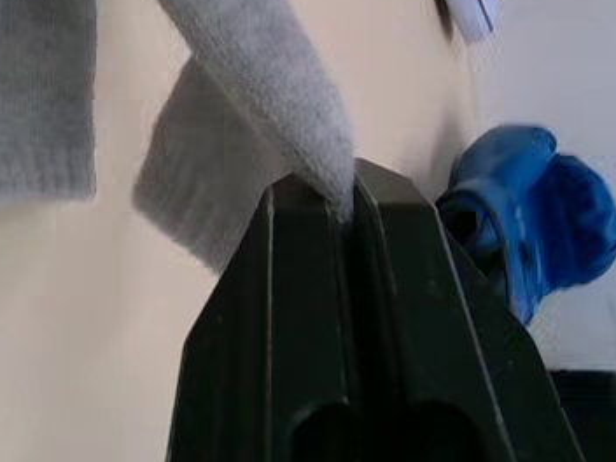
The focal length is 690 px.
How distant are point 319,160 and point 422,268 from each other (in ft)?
0.057

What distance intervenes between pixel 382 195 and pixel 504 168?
0.439m

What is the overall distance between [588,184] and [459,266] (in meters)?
0.518

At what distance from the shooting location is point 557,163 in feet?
1.795

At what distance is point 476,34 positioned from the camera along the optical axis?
59.1 cm

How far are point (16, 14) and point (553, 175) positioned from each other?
0.484m

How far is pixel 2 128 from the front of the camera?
120 mm

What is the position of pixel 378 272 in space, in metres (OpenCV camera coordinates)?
(0.007, 0.004, 0.068)

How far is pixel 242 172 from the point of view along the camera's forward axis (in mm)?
100

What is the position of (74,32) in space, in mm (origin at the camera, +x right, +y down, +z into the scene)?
(-48, -41, 136)

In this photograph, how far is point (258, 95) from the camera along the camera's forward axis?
3.03 inches

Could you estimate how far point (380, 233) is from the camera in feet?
0.233

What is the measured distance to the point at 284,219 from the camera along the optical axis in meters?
0.072

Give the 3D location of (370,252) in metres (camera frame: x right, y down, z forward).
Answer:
(0.006, 0.002, 0.071)

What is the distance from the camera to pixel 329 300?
0.066 meters

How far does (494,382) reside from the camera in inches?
2.45

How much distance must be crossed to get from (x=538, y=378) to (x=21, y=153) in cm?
9.9

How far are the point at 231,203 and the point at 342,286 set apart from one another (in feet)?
0.133
